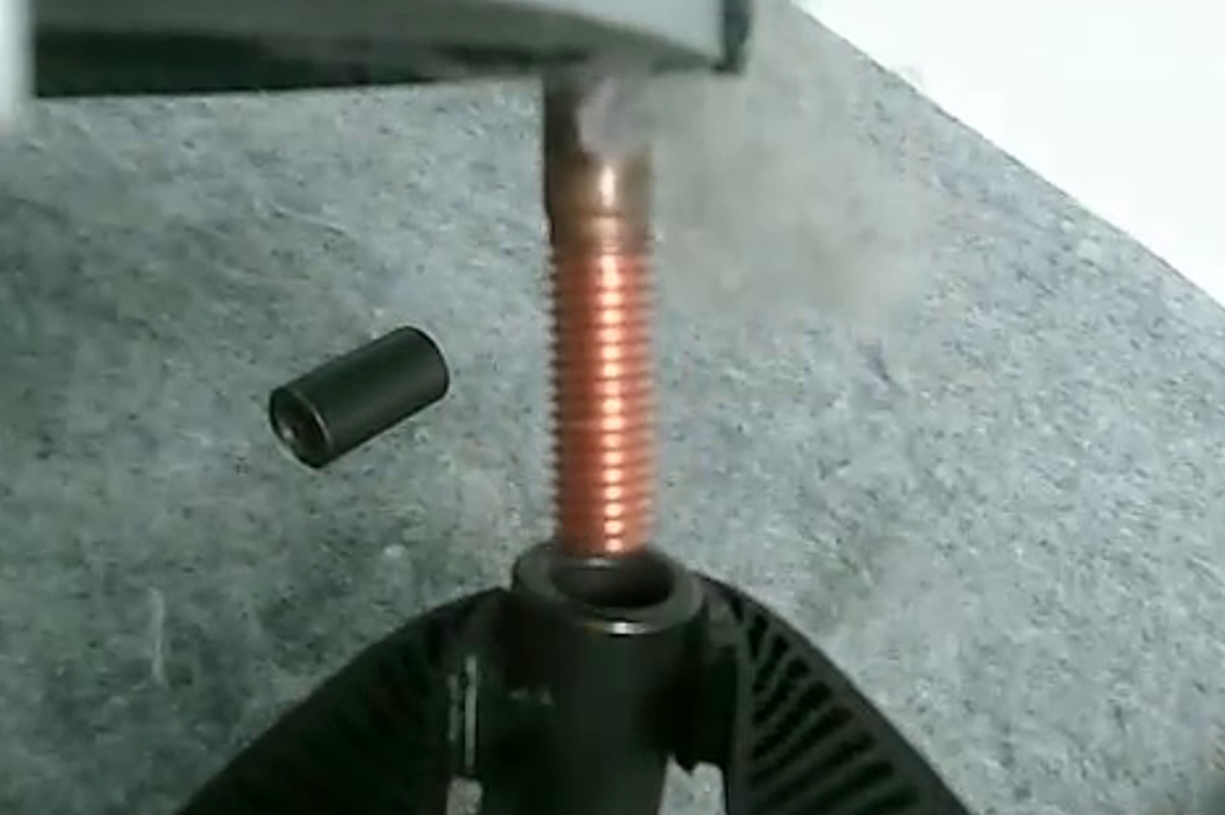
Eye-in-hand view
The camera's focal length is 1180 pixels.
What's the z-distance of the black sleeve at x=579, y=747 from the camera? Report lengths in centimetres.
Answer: About 11.5 cm from the camera.
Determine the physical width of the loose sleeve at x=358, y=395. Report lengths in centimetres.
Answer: Somewhere near 1.8 cm.
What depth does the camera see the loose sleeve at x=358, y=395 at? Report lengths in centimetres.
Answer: The depth is 23.6 cm.
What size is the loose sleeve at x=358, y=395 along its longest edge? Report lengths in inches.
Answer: Roughly 1.4 in.
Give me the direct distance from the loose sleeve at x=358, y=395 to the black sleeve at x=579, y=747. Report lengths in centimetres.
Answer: Looks like 13.7 cm.
